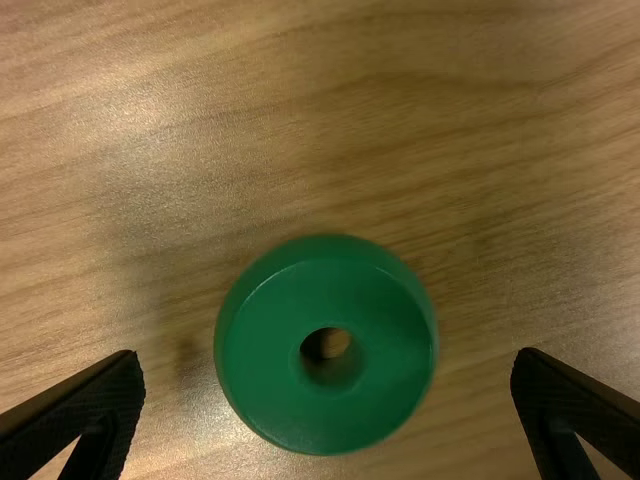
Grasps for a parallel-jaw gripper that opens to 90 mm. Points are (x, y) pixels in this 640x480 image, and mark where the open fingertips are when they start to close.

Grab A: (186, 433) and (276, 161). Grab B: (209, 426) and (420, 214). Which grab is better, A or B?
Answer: B

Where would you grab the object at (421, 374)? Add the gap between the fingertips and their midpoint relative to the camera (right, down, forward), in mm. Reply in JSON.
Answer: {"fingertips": [[182, 363], [460, 310]], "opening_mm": 77, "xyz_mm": [0, 27, 107]}

